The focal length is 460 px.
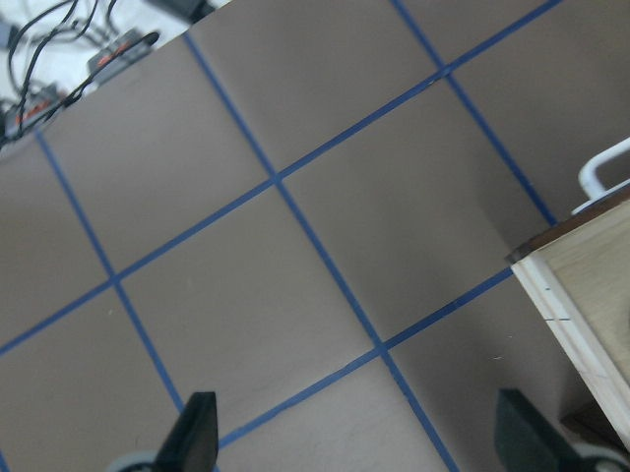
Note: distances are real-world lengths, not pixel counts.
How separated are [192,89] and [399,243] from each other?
332 mm

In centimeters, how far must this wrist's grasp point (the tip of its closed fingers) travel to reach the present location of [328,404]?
39.1

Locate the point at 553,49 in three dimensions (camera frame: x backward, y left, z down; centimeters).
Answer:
(-53.9, -27.8, -22.1)

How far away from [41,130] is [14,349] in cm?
29.3

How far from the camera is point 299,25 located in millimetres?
585

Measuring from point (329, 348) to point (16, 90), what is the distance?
570mm

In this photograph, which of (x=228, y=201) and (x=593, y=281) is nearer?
(x=593, y=281)

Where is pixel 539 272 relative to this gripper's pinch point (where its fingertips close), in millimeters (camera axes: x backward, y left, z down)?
(-200, -163, -29)

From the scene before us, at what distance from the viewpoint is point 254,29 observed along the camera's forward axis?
592 mm

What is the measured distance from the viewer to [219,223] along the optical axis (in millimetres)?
569

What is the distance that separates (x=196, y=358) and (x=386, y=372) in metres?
0.228

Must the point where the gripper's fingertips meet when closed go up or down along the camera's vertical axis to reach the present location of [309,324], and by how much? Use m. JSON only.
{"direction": "down", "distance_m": 0.047}

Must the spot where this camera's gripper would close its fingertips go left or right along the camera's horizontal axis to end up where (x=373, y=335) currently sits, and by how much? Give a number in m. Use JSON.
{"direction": "right", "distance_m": 0.051}

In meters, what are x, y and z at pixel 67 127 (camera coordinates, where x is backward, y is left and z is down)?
(-0.612, 0.339, -0.146)

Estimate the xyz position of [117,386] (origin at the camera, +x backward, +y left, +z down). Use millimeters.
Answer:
(-561, 249, 188)

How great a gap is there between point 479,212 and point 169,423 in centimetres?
44.5

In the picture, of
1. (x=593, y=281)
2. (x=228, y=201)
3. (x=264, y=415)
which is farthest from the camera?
(x=228, y=201)

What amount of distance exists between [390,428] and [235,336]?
208 mm

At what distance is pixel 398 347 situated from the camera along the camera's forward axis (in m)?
0.523

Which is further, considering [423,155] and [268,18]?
[268,18]

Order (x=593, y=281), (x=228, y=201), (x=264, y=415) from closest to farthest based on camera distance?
(x=593, y=281), (x=264, y=415), (x=228, y=201)

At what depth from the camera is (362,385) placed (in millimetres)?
523

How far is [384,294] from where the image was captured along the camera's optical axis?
532mm

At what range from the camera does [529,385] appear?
1.641 ft

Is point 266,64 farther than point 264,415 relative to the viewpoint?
Yes

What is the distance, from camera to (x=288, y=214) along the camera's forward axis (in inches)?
21.97

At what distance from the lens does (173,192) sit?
0.582 metres
